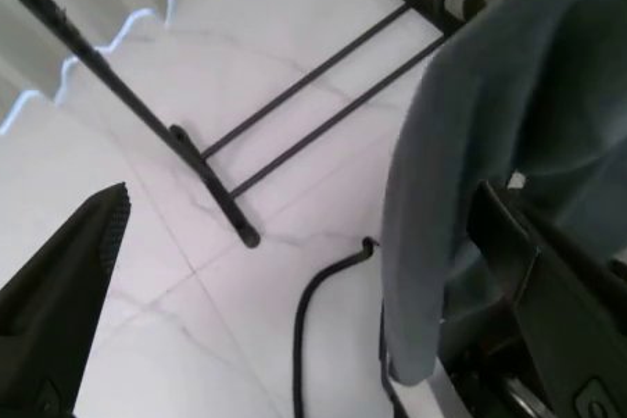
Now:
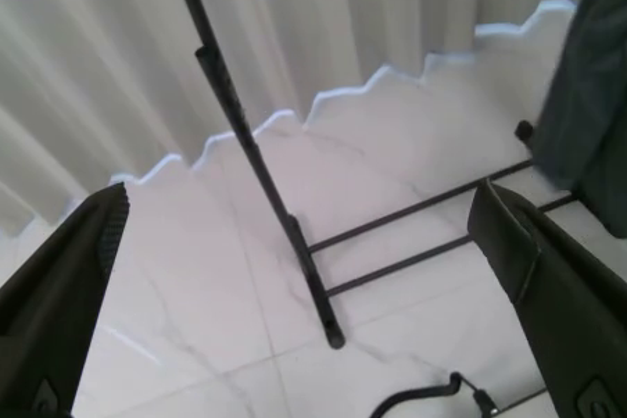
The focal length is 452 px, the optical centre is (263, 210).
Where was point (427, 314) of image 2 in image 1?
[332, 189]
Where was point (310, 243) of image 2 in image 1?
[201, 149]
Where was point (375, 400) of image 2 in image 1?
[301, 286]
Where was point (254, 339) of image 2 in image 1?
[170, 262]
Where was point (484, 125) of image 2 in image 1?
out of view
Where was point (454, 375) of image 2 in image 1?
[365, 241]
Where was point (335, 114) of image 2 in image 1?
[195, 3]
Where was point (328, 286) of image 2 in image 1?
[230, 188]
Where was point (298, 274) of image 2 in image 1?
[198, 183]
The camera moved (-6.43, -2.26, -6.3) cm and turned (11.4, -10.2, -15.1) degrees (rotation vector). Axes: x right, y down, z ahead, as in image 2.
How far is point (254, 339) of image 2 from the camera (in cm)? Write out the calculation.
Same point in image 1: (170, 262)
Lens distortion: small
With the camera's turn undone = (170, 262) rotated by (-11.4, 10.2, 15.1) degrees = (227, 337)
Disparity in x = 227 - 254 = -27 px
Pixels from centre = 227 - 263 = -36 px
Depth = (focal length · move right - pixels from centre · move ahead) / disparity = (452 · (-6.43) - (-36) · (-6.3)) / (-27) = (-2906.36 - 226.8) / (-27) = -3133.16 / (-27) = 116.0 cm
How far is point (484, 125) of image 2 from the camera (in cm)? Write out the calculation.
Same point in image 1: out of view, so can't triangulate
Estimated depth ≈ 133.2 cm
